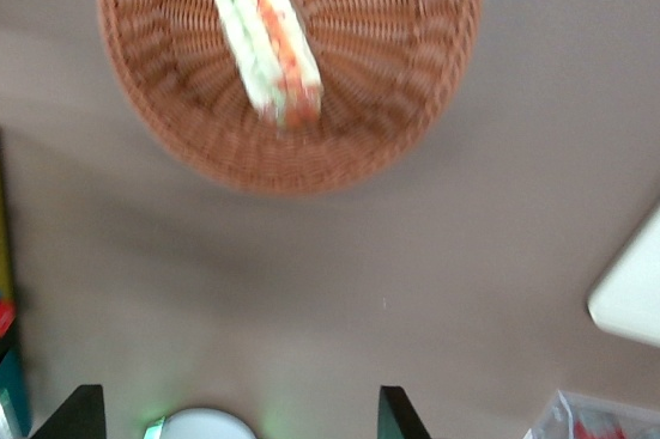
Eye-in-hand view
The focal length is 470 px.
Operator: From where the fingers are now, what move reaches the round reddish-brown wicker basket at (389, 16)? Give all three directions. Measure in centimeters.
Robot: Right 10.6 cm, up 20.3 cm, forward 26.4 cm
